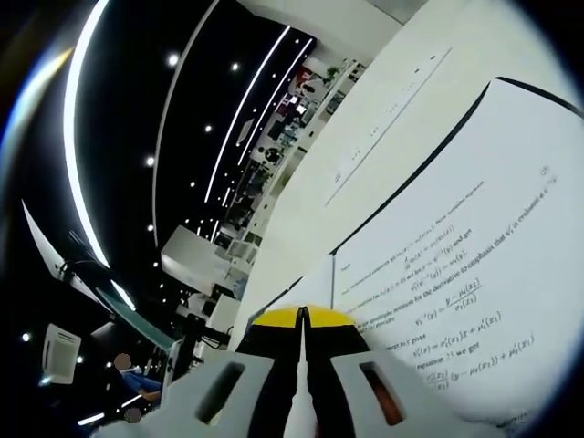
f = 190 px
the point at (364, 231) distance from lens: 17.2 centimetres
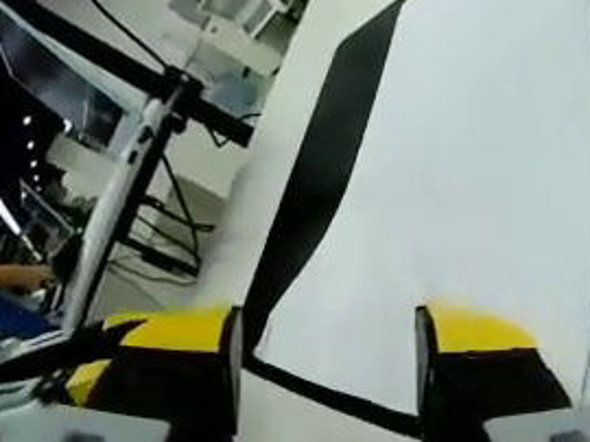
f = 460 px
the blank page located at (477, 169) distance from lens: 19.0 centimetres
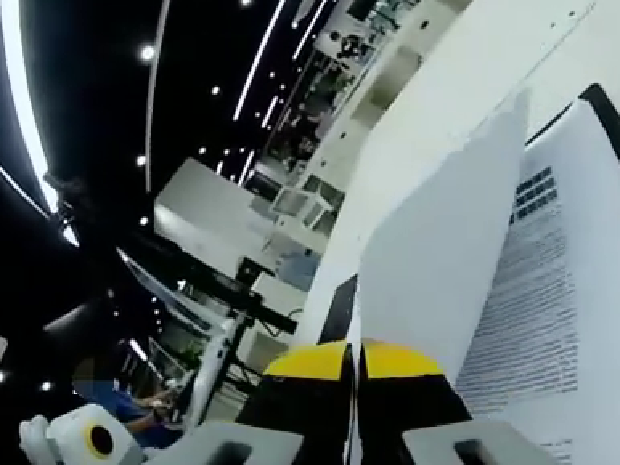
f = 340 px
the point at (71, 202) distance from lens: 70.0 centimetres
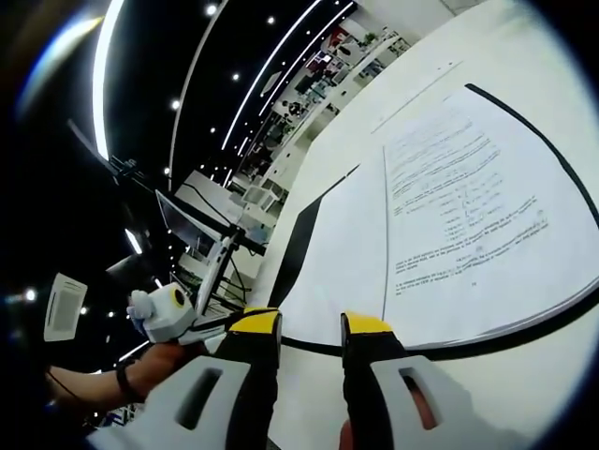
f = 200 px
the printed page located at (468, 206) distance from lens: 11.8 centimetres
